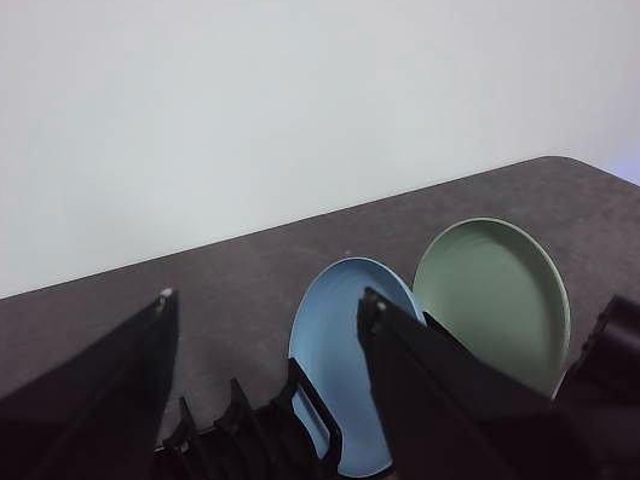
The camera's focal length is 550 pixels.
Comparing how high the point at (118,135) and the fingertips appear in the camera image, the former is higher.
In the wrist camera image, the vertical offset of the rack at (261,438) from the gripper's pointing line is 12.3 inches down.
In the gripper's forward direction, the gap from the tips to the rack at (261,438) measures 11.0 inches.
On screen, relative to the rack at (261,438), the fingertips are higher.
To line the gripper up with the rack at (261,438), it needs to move 0.3 inches left.
